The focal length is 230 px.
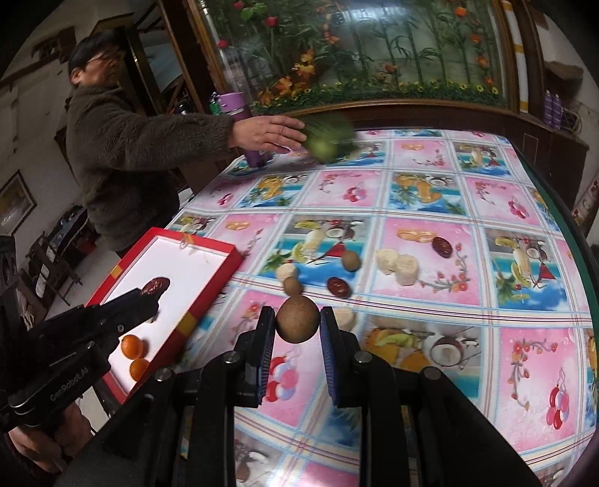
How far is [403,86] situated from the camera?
35.46 inches

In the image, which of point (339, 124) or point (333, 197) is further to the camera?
point (339, 124)

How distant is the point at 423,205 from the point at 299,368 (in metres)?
0.273

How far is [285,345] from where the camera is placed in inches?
8.24

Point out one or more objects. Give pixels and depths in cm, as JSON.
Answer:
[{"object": "dark fleece", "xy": [123, 157], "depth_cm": 35.2}, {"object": "round brown longan", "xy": [297, 323], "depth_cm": 10.7}, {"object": "box", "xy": [209, 296], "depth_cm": 26.7}, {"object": "date", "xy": [155, 286], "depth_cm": 14.6}]

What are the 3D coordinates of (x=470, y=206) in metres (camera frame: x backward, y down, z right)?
(-0.265, -0.069, 0.258)

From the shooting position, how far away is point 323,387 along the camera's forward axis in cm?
17.0

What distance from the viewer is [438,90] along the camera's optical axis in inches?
32.57

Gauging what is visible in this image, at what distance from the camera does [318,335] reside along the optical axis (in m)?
0.208

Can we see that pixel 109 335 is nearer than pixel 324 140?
Yes

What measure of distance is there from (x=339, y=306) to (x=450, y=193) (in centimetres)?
26.3

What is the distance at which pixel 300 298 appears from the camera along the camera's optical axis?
0.387 feet

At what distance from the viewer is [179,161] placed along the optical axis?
38.7 centimetres

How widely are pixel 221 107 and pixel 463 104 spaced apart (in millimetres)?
1175

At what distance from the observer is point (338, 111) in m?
1.085

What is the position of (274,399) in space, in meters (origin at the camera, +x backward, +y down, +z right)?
(-0.171, 0.127, -0.019)

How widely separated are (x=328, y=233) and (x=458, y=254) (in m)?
0.171

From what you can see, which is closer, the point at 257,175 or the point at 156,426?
the point at 156,426
